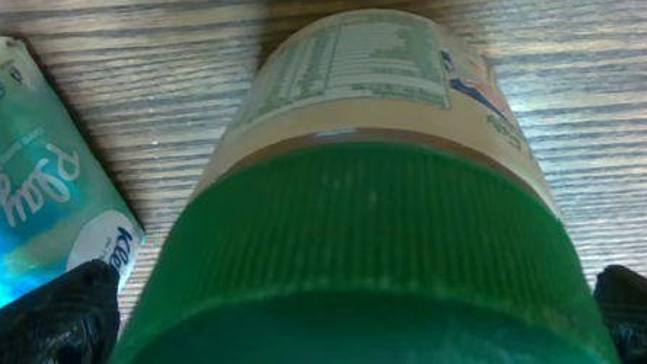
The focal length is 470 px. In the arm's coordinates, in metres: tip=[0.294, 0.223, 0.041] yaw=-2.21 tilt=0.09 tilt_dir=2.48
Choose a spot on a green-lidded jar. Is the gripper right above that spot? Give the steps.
Green-lidded jar: pixel (369, 259)
Where the gripper would land: (368, 153)
Offset right in the image: about 0.001 m
Offset up in the image: about 0.038 m, after correcting for the viewing angle (in raw pixels, the point is below the landing spot)
Image right, in the arm's axes = (cos(yaw), sin(yaw)) = (cos(-2.21), sin(-2.21)) = (-0.597, -0.803)
Image up, in the arm's axes = (-sin(yaw), cos(yaw)) = (0.803, -0.597)
Move = offset right * image right + offset up * image up = 0.001 * (-0.597, -0.803) + 0.038 * (0.803, -0.597) = (0.030, -0.023) m
Target = tip + move = (0.294, 0.223) + (0.030, -0.023) = (0.324, 0.200) m
Distance to move = sqrt(0.030^2 + (-0.023)^2) = 0.038 m
Lined up (within 0.02 m)? 0.038 >= 0.02, so no
